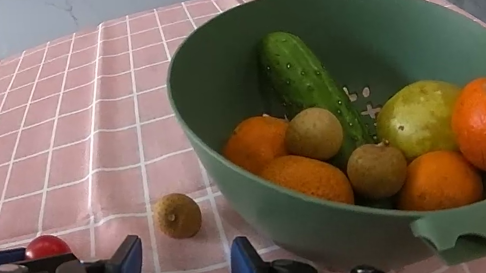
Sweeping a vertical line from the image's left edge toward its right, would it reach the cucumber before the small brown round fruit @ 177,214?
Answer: no
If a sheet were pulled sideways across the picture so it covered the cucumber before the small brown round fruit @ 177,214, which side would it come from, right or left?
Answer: right
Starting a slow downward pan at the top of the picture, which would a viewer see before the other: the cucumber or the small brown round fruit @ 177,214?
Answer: the cucumber
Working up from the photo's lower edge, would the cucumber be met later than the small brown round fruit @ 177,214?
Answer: yes
